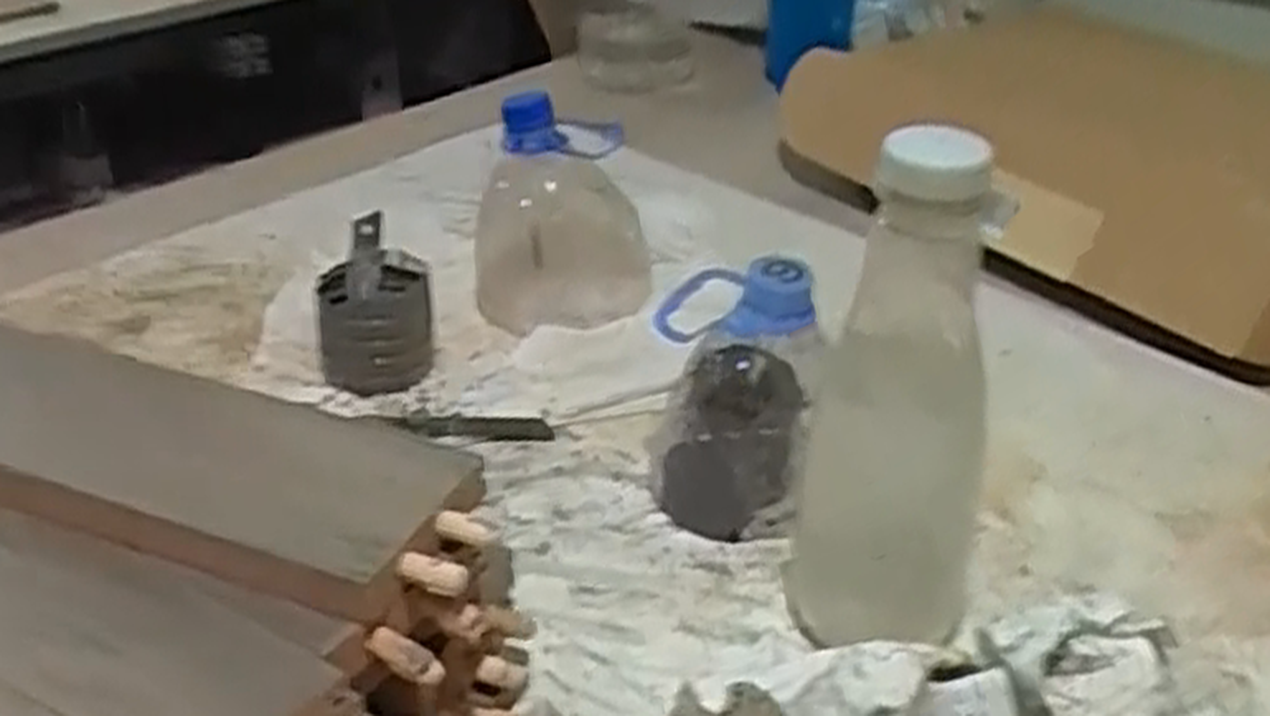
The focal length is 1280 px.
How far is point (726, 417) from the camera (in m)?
0.57
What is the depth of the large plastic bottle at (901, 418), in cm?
51.6
